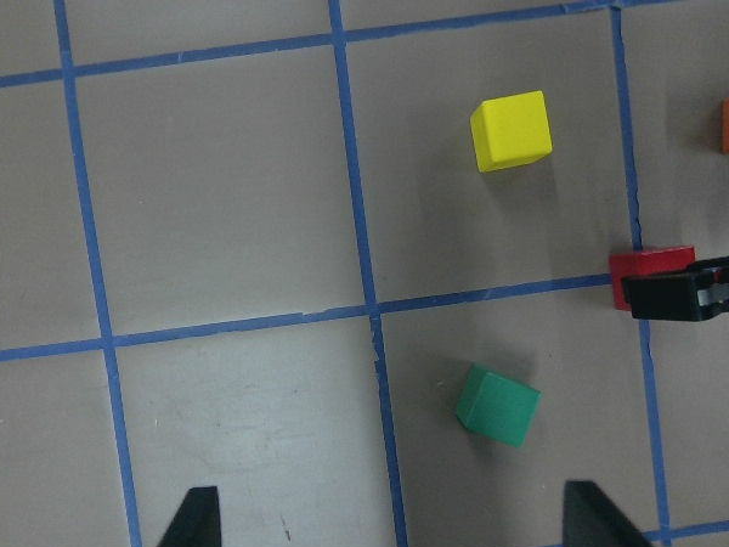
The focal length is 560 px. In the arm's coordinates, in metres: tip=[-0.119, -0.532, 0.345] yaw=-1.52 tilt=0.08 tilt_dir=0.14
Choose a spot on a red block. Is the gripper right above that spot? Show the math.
Red block: at (649, 261)
Spot straight below the gripper: (360, 348)
Gap right in the picture ≈ 0.233 m
Gap up in the picture ≈ 0.074 m
Picture right, in the arm's axes = (cos(yaw), sin(yaw)) = (cos(-1.52), sin(-1.52)) = (0.051, -0.999)
Picture up, in the arm's axes = (-sin(yaw), cos(yaw)) = (0.999, 0.051)
Move = gap right * picture right + gap up * picture up = 0.233 * (0.051, -0.999) + 0.074 * (0.999, 0.051) = (0.086, -0.229) m
Target = tip + move = (-0.119, -0.532) + (0.086, -0.229) = (-0.033, -0.761) m
Distance to move = sqrt(0.086^2 + (-0.229)^2) = 0.245 m
Lined up (within 0.02 m)? 0.245 >= 0.02, so no
